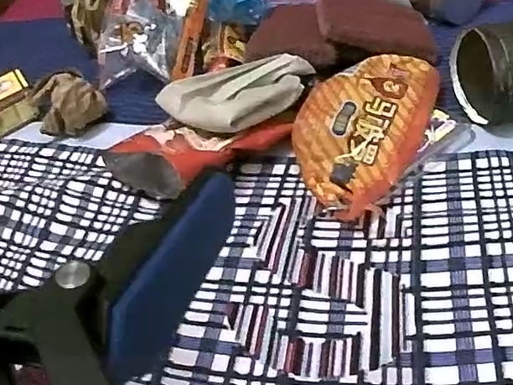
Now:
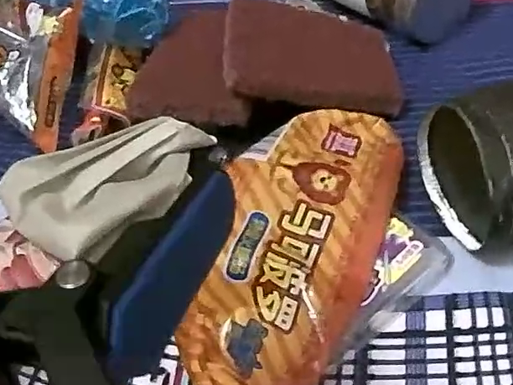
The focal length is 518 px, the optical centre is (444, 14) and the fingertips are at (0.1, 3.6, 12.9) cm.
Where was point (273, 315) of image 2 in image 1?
[361, 156]
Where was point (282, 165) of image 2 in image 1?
[364, 78]
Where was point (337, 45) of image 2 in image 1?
[393, 17]
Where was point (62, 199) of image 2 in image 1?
[213, 98]
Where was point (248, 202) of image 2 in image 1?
[343, 96]
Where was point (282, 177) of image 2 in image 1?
[364, 83]
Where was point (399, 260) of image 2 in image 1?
[440, 129]
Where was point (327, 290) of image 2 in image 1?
[396, 143]
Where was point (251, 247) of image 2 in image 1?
[347, 118]
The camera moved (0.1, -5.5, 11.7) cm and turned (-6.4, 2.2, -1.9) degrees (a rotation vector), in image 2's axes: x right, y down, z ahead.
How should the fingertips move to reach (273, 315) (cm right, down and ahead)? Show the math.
Match in image 1: (361, 156)
Lens distortion: too large to triangulate
Depth by eye ≈ 13.5 cm
Right of the camera ≈ -5.3 cm
Down from the camera ≈ 9.4 cm
From the fingertips = (right, down, depth) - fingertips = (-5.3, 9.4, 13.5) - (0.1, 3.6, 12.9) = (-5.4, 5.8, 0.6) cm
Between the fingers? no
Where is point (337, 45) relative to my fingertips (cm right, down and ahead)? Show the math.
Match in image 1: (393, 17)
Lens distortion: small
Without the rotation = (393, 17) rotated by (6.4, -2.2, 1.9) degrees = (373, -43)
Parallax in y = -43 - 45 = -88 px
Pixels from centre = -43 - 14 = -57 px
Depth = (focal length · move down - pixels from centre · move ahead) / parallax = (518 · (-5.5) - (-57) · 11.7) / (-88) = (-2849 - (-666.9)) / (-88) = -2182.1 / (-88) = 24.8 cm
Right of the camera = (x - centre x) · depth / focal length = (337 - 444) · 24.8 / 518 = -5.1 cm
Down from the camera = (y - centre y) · depth / focal length = (45 - 14) · 24.8 / 518 = 1.5 cm
From the fingertips = (right, down, depth) - fingertips = (-5.1, 1.5, 24.8) - (0.1, 3.6, 12.9) = (-5.2, -2.1, 11.9) cm
Between the fingers? no
